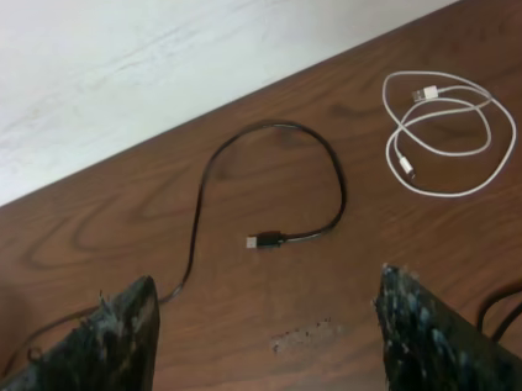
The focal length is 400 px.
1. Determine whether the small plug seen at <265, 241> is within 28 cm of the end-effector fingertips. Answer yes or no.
no
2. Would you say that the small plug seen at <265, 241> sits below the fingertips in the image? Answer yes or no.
no
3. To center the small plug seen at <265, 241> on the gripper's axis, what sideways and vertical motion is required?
right by 0.7 cm, then down by 20.6 cm
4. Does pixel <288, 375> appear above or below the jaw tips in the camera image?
below
